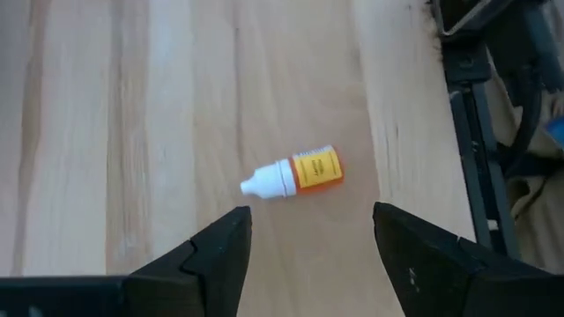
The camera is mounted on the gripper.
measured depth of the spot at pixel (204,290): 6.1 centimetres
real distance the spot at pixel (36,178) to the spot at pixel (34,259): 4.0 centimetres
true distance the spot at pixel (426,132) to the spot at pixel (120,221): 15.9 centimetres
